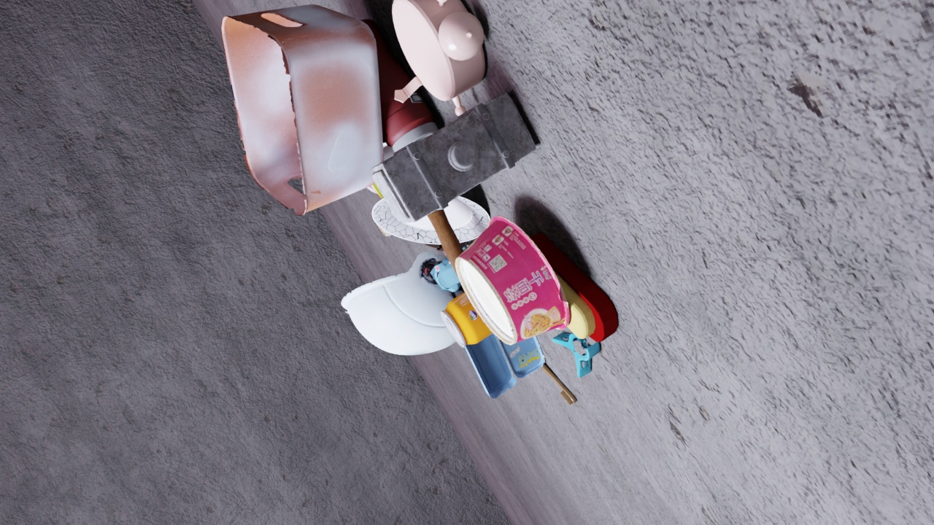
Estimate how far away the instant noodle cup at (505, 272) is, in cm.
89.3
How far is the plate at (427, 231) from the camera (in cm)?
107.5
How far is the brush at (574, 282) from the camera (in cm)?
89.4
